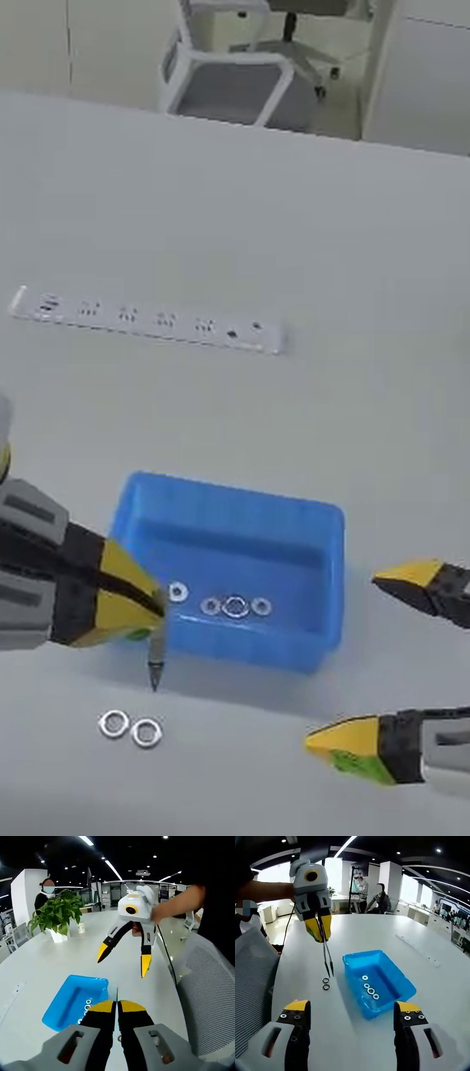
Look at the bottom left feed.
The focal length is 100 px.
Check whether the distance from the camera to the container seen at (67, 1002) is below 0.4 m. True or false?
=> True.
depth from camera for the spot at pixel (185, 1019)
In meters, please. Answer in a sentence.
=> From where the picture was taken, the spot at pixel (185, 1019) is about 0.200 m away.
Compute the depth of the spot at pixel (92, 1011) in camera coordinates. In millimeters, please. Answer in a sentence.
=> The spot at pixel (92, 1011) is at a depth of 78 mm.
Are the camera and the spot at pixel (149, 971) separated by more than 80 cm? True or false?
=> False.
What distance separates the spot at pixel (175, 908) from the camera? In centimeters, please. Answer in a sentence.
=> Seen from the camera, the spot at pixel (175, 908) lies at a depth of 25.9 cm.
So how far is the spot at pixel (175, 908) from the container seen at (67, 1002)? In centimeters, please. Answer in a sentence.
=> A string stretched from the spot at pixel (175, 908) to the container seen at (67, 1002) would measure 42.0 cm.
